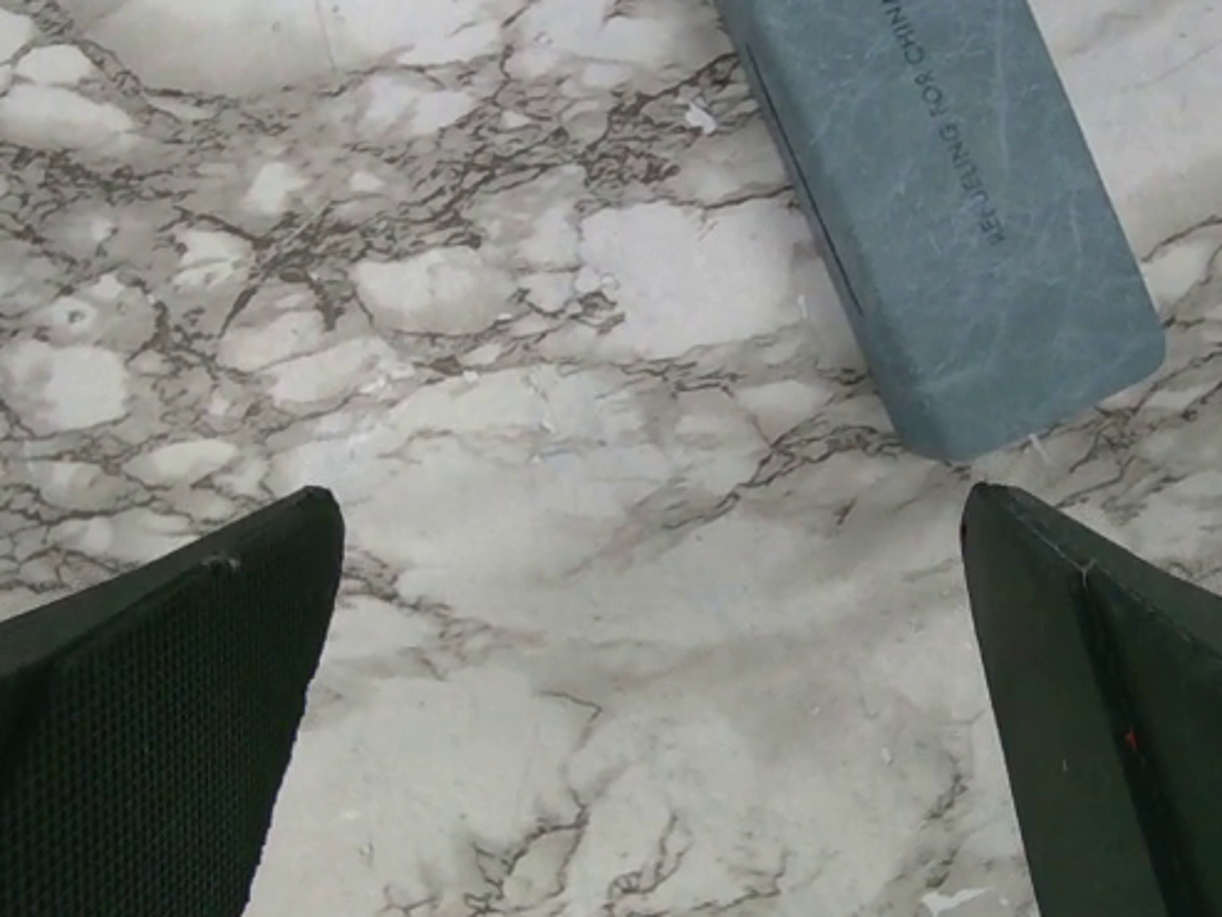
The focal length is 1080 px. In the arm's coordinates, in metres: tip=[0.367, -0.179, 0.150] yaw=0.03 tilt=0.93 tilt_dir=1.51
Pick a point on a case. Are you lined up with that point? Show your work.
Case: pixel (920, 117)
Going straight down, the gripper lands at: (609, 475)
Gap right in the picture ≈ 0.074 m
Gap up in the picture ≈ 0.087 m
Picture right, in the arm's axes = (cos(yaw), sin(yaw)) = (cos(0.03), sin(0.03)) = (1.000, 0.030)
Picture up, in the arm's axes = (-sin(yaw), cos(yaw)) = (-0.030, 1.000)
Move = gap right · picture right + gap up · picture up = 0.074 · (1.000, 0.030) + 0.087 · (-0.030, 1.000) = (0.071, 0.089) m
Target = tip + move = (0.367, -0.179) + (0.071, 0.089) = (0.438, -0.090) m
Distance to move = √(0.071² + 0.089²) = 0.114 m
Lined up (within 0.02 m)? 0.114 ≥ 0.02, so no
